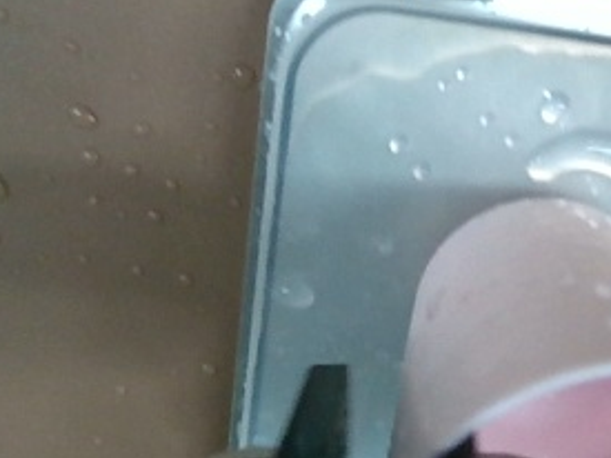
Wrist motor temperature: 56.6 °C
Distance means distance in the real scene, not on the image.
So how far is the point at (418, 96) from the point at (67, 290)? Roughly is fine. Answer in a sentence.
The point at (67, 290) lies at a distance from the point at (418, 96) of about 5 inches.
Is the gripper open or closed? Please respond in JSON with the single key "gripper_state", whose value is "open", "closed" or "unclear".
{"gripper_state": "unclear"}
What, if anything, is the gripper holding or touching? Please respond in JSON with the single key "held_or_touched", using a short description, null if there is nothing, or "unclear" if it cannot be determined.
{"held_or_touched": "unclear"}
Along the viewing direction, how far away is the grey scale tray located at (389, 116)? Roughly is fine. Answer in a sentence.
The distance from the camera to the grey scale tray located at (389, 116) is 7 inches.
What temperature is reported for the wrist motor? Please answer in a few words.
56.6 °C
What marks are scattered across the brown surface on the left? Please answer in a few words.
Small clear water droplets
